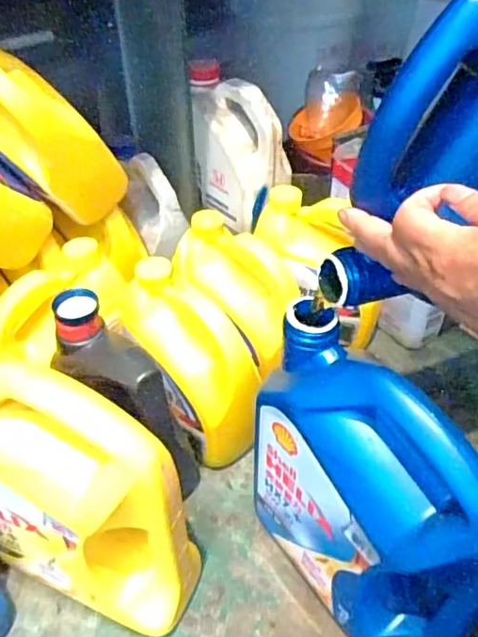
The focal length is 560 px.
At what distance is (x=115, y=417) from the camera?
0.405m

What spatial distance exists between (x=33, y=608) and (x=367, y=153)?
537 millimetres

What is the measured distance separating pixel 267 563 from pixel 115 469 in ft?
0.899

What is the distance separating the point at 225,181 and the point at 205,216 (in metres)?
0.176

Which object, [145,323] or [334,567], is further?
[145,323]

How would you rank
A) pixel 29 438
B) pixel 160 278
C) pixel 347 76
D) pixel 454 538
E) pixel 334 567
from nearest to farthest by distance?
pixel 454 538 < pixel 29 438 < pixel 334 567 < pixel 160 278 < pixel 347 76

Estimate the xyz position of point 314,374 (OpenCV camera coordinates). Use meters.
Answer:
(0.059, 0.043, 0.443)

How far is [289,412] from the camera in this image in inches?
17.89

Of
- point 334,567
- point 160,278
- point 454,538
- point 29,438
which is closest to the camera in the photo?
point 454,538

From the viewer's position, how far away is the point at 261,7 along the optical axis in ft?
3.369

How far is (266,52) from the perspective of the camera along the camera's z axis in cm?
113.5

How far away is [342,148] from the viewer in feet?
2.541

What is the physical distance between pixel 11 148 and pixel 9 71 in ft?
0.260

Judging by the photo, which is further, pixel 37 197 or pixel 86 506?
pixel 37 197

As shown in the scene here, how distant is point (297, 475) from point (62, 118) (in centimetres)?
45.2

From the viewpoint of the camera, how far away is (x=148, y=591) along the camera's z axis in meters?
0.527

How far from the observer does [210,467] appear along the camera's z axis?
0.681 metres

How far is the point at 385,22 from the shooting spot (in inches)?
47.92

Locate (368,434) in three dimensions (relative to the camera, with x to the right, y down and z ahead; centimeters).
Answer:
(9.6, 8.5, 42.0)

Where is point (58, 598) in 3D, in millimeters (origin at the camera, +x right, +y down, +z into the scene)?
(-185, 287, 574)

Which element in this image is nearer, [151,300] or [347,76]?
[151,300]

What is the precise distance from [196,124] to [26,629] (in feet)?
2.127

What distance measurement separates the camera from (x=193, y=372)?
1.995 feet
